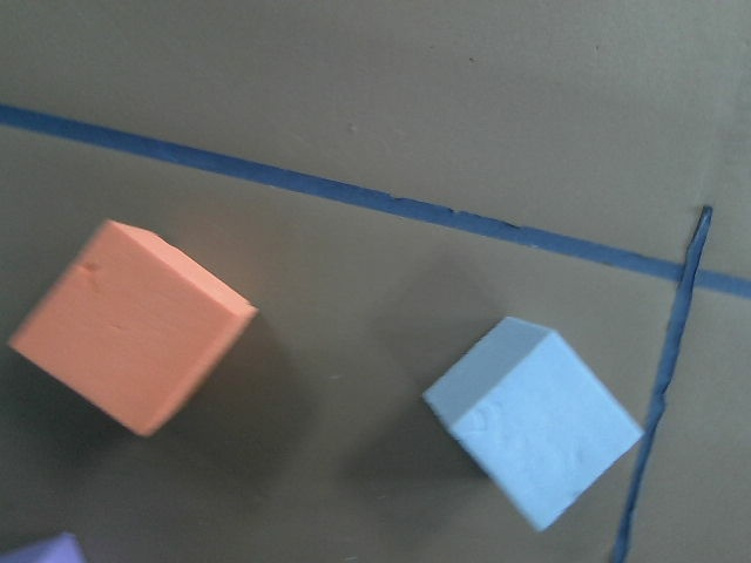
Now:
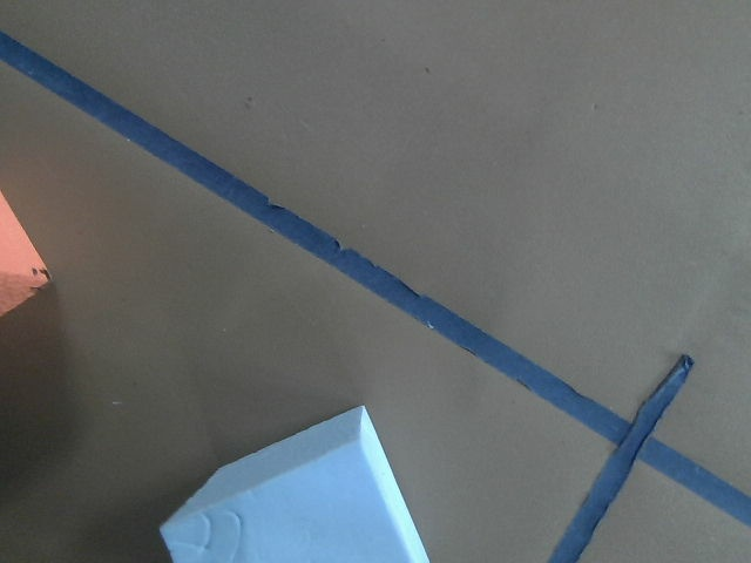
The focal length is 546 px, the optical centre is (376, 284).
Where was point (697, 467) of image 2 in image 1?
[733, 278]
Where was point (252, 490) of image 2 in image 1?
[501, 385]
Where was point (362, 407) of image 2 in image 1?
[508, 318]
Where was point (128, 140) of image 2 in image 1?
[270, 186]
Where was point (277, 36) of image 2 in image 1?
[351, 68]
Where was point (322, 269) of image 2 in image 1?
[445, 232]
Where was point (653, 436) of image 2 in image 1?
[700, 268]
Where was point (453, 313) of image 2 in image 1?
[546, 232]
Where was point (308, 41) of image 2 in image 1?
[375, 65]
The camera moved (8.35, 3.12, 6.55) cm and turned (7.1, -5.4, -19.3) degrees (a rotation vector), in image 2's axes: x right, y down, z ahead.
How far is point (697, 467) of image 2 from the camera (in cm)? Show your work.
Match in image 1: (733, 278)
Lens distortion: small
Without the rotation = (733, 278) rotated by (-7.1, 5.4, 19.3) degrees = (787, 486)
Shift in x = 787 - 697 = 90 px
Pixels from centre = 787 - 376 = 411 px
Depth = (focal length · move right - pixels from centre · move ahead) / shift = (546 · 8.35 - 411 · 6.55) / 90 = (4559.1 - 2692.05) / 90 = 1867.05 / 90 = 20.7 cm
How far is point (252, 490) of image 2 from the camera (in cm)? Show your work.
Match in image 1: (501, 385)
Lens distortion: small
Without the rotation = (501, 385) rotated by (-7.1, 5.4, 19.3) degrees = (506, 506)
Shift in x = 506 - 252 = 254 px
Pixels from centre = 506 - 376 = 130 px
Depth = (focal length · move right - pixels from centre · move ahead) / shift = (546 · 8.35 - 130 · 6.55) / 254 = (4559.1 - 851.5) / 254 = 3707.6 / 254 = 14.6 cm
